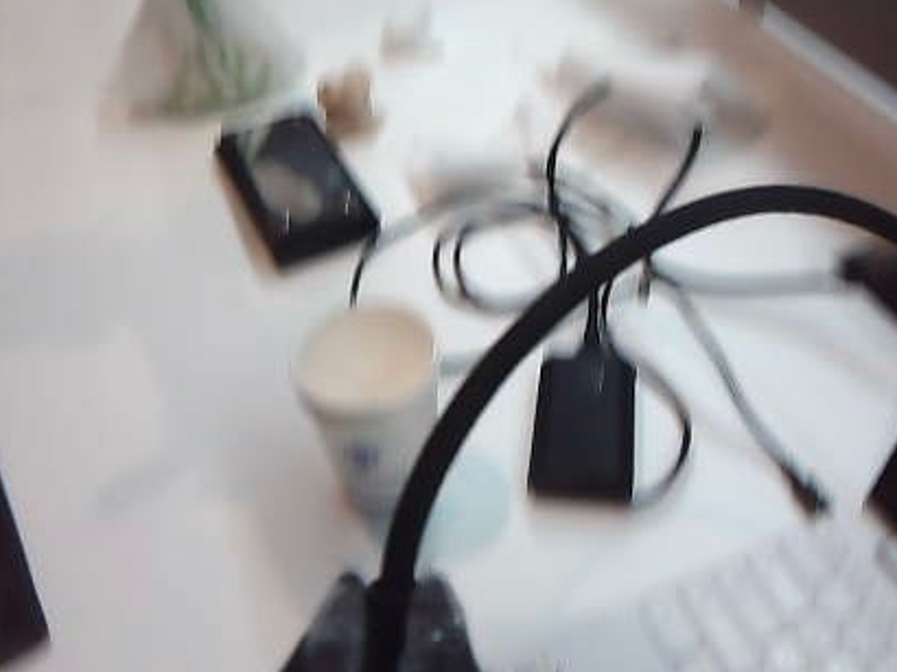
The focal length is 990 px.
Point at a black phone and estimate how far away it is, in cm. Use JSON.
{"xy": [287, 171], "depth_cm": 74.4}
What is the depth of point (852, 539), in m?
0.48
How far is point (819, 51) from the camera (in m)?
0.86
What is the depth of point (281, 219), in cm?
69.9
